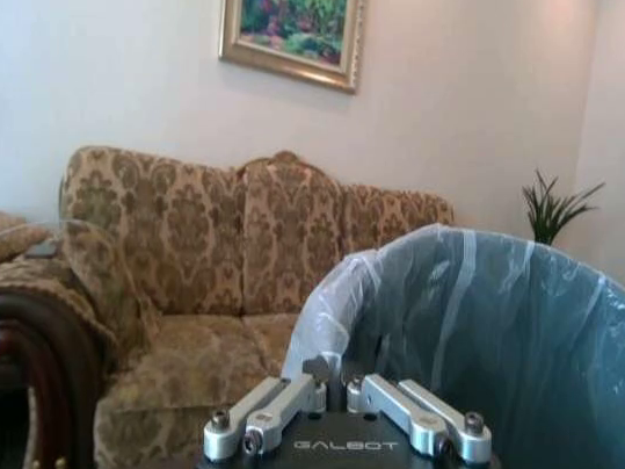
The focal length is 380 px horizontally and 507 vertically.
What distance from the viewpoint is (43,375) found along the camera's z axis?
0.981 m

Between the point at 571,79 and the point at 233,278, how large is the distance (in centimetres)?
294.5

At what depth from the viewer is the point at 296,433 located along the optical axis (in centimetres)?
16.2

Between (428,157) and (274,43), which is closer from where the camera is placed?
(274,43)

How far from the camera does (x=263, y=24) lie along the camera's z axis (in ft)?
6.576

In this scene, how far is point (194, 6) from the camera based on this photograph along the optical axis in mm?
1876

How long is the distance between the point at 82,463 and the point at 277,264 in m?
0.991

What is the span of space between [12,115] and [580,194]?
12.558 ft

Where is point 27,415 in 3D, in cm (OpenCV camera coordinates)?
(-79.7, 37.8, 103.8)

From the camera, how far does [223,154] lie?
199.5 centimetres

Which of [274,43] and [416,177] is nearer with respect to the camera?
[274,43]

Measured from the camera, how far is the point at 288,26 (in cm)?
205.4

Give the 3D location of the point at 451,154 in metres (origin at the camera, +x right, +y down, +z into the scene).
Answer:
(0.958, -0.411, 2.582)

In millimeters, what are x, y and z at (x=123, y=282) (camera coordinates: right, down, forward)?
(-598, 114, 1186)

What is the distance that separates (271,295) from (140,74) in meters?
1.012

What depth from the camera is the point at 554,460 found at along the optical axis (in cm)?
27.2

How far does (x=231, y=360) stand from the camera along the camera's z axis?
4.112ft

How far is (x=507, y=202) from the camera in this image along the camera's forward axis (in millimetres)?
2833

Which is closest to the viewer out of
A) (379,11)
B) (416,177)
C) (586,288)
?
(586,288)

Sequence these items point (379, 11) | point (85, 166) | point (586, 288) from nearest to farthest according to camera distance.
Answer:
1. point (586, 288)
2. point (85, 166)
3. point (379, 11)

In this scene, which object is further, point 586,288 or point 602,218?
point 602,218

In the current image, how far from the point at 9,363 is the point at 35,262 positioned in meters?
0.241

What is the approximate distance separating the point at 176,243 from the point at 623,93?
130.89 inches
